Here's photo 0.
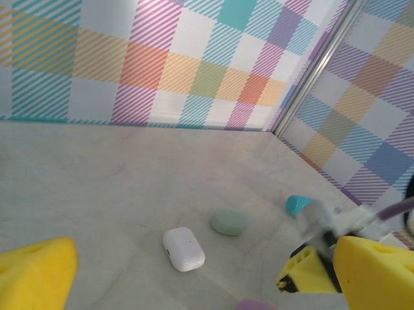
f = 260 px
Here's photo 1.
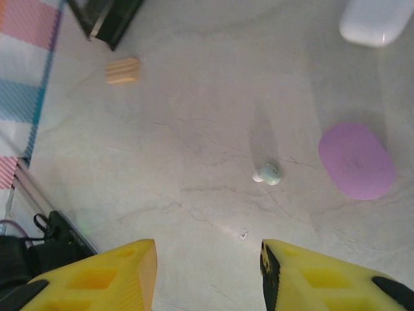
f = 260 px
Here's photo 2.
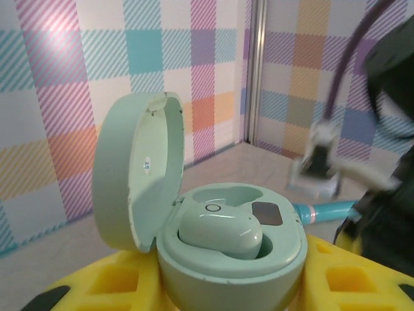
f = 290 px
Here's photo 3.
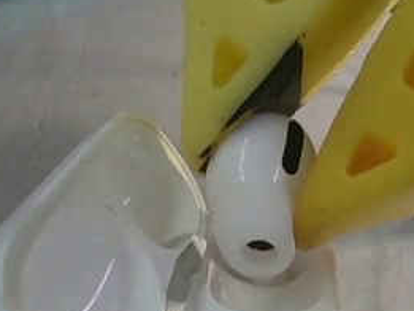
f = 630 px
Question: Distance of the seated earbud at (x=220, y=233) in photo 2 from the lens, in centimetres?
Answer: 6.5

